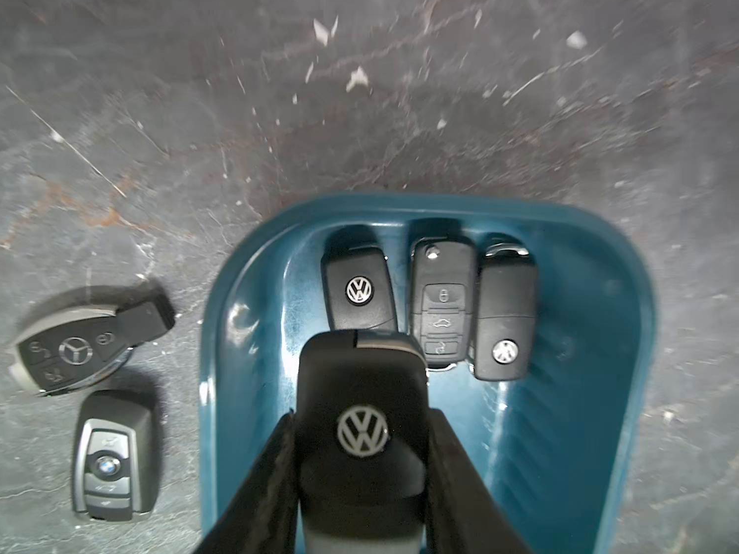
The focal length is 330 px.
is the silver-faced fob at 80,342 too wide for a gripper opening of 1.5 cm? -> yes
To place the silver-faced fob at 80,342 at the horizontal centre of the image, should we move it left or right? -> right
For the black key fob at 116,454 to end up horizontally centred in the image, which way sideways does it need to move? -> right
